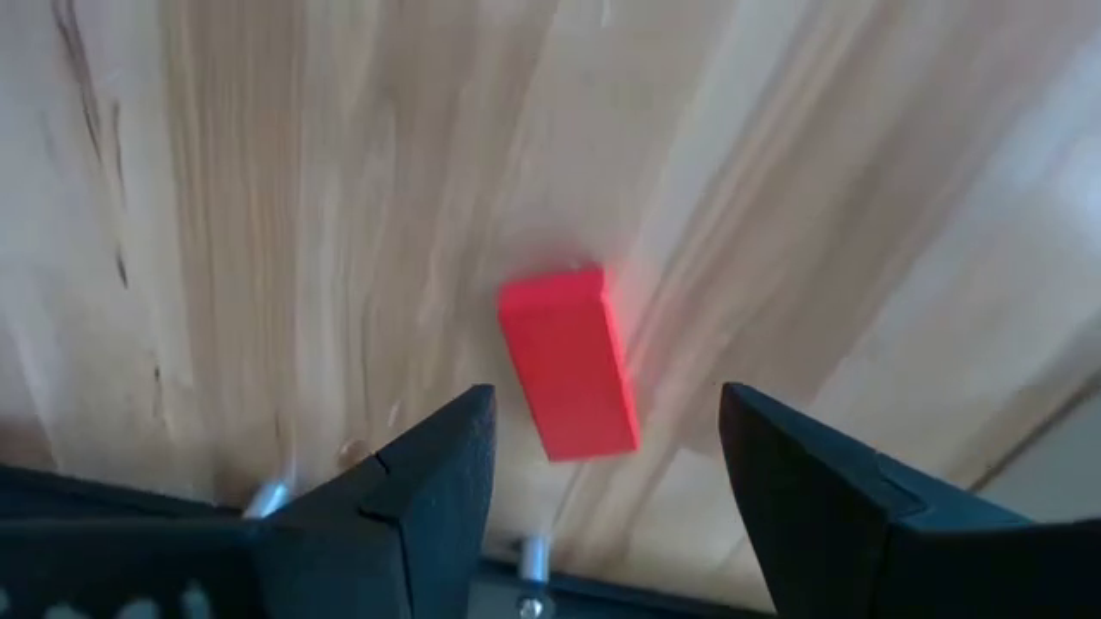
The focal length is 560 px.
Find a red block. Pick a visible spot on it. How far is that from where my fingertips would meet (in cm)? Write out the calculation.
Where the fingertips would meet: pixel (616, 405), depth ≈ 10.9 cm
Red block: pixel (568, 363), depth ≈ 16.3 cm
Forward = object depth - fingertip depth = 16.3 - 10.9 = 5.4 cm
Right of the fingertips ≈ -0.9 cm
Down from the fingertips ≈ -0.3 cm
Total distance = √(forward² + right² + down²) = √(5.4² + (-0.9)² + (-0.3)²) = 5.5 cm
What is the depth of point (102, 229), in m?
0.156
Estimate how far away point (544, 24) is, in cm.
12.4
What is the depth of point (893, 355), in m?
0.173
